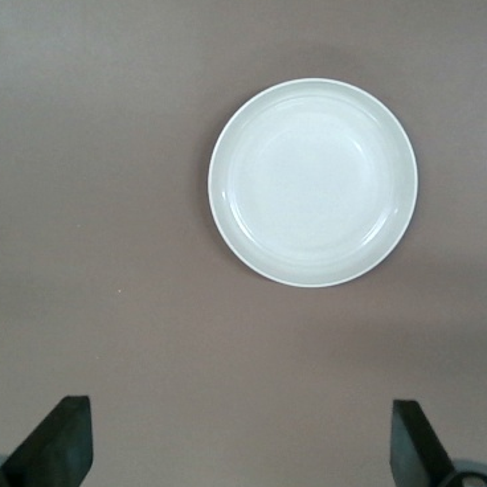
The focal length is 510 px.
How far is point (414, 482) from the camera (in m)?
0.123
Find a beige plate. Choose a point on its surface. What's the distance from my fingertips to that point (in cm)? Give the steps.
Where the fingertips would meet: pixel (246, 412), depth: about 16.4 cm
Beige plate: pixel (312, 181), depth: about 50.2 cm
Ahead = object depth - fingertip depth = 50.2 - 16.4 = 33.8 cm
Right of the fingertips: about 4.3 cm
Down from the fingertips: about -10.3 cm
Straight-line distance = sqrt(ahead^2 + right^2 + down^2) = sqrt(33.8^2 + 4.3^2 + (-10.3)^2) = 35.6 cm
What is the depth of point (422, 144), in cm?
50.4
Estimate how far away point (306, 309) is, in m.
0.531
